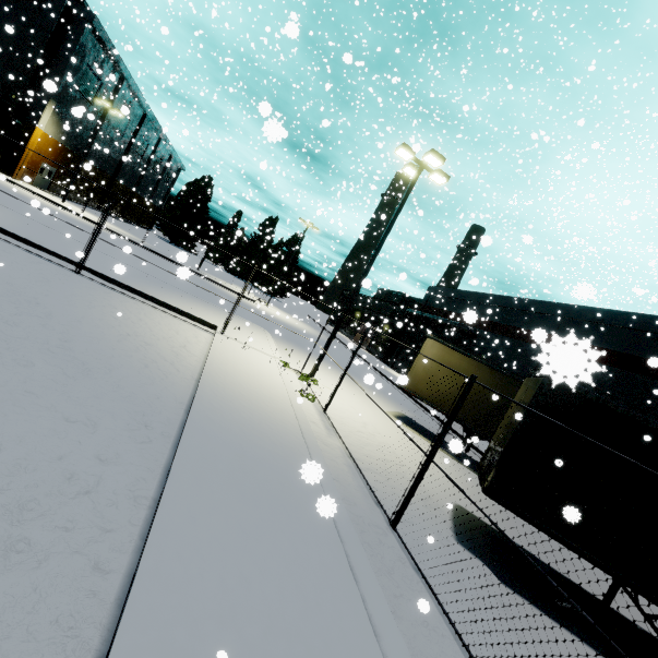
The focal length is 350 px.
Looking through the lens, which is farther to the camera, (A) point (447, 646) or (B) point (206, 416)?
(B) point (206, 416)

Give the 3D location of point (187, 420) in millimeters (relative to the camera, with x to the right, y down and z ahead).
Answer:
(-2398, 1548, 5959)

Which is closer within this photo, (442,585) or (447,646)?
(447,646)

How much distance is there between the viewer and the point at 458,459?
1464 cm

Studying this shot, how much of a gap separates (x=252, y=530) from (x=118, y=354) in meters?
5.18

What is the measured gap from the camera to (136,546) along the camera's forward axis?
350cm

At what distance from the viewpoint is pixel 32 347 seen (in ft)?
19.7

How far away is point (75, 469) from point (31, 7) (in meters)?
43.8

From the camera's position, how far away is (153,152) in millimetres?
57998

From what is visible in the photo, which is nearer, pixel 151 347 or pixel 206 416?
pixel 206 416

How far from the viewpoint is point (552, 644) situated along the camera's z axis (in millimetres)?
5672

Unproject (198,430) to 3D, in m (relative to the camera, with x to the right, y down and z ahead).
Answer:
(-2.17, 1.68, 5.84)

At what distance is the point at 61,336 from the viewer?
6944 mm

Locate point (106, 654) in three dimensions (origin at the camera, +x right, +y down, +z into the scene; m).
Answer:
(-1.60, 2.34, 2.58)

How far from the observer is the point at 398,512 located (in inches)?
250

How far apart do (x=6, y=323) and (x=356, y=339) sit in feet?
167

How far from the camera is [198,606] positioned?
3.07 m

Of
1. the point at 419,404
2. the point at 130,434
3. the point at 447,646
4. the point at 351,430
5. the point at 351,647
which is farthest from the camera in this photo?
the point at 419,404

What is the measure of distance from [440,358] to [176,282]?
16.8 metres

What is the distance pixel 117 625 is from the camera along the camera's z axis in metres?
2.73

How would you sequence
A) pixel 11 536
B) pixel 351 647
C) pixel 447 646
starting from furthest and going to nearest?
pixel 447 646 > pixel 351 647 > pixel 11 536

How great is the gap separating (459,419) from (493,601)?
912cm

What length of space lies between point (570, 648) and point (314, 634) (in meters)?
5.24
